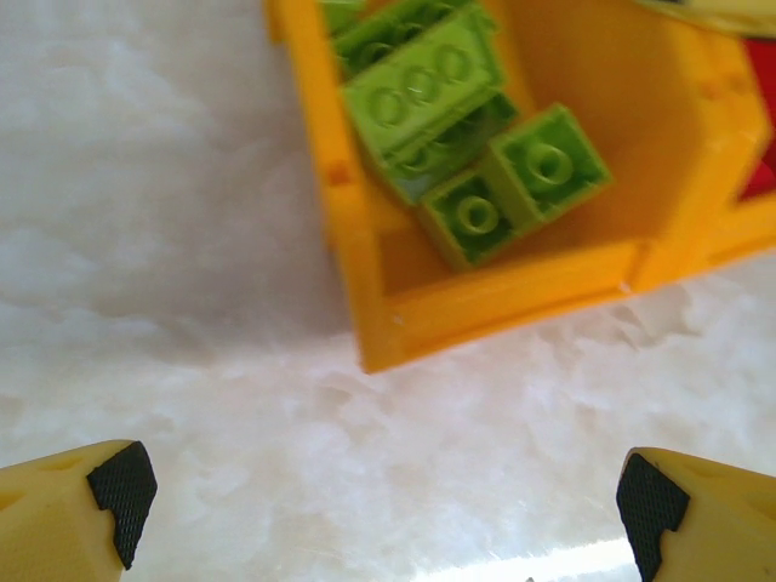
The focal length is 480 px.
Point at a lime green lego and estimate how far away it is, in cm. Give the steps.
Location: (462, 215)
Edge pixels: (444, 185), (489, 258)
Size in the image = sqrt((489 - 444)^2 + (258 - 185)^2) = 86 px
Physical size: about 3.3 cm
Distance = focal length * physical size / size in the image = 480 * 3.3 / 86 = 18.4 cm
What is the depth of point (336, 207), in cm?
12.0
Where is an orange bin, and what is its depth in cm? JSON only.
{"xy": [661, 91], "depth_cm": 14.7}
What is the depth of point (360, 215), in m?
0.12
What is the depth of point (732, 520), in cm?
6.5
